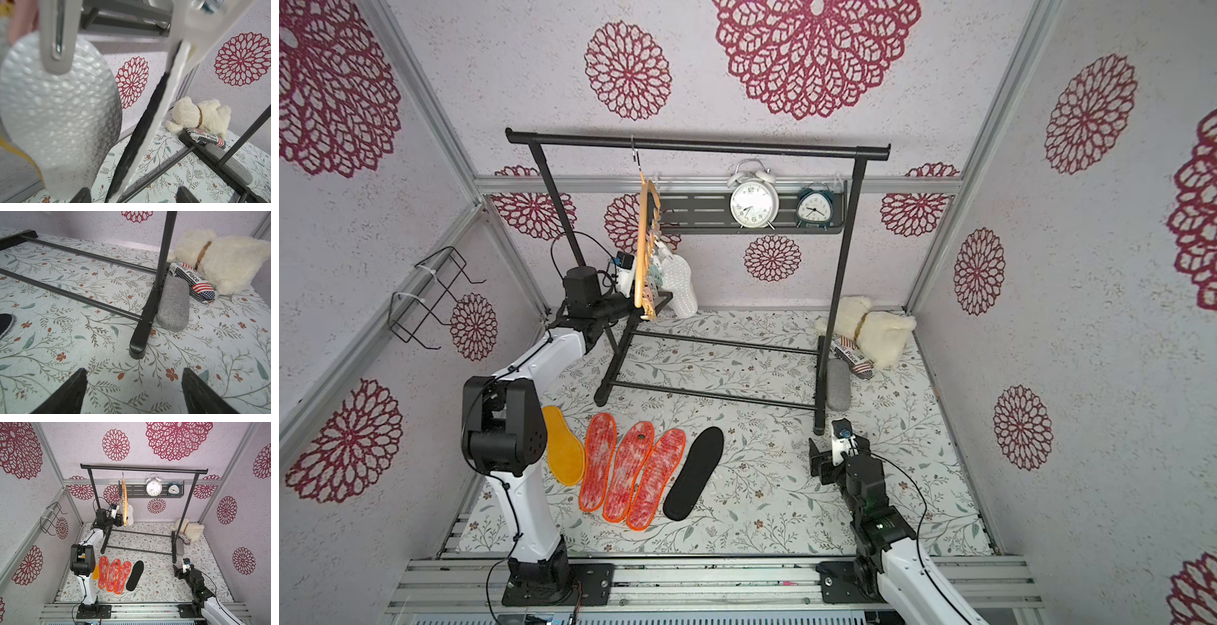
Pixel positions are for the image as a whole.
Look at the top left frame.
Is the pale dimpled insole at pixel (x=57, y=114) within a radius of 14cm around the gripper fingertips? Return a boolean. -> true
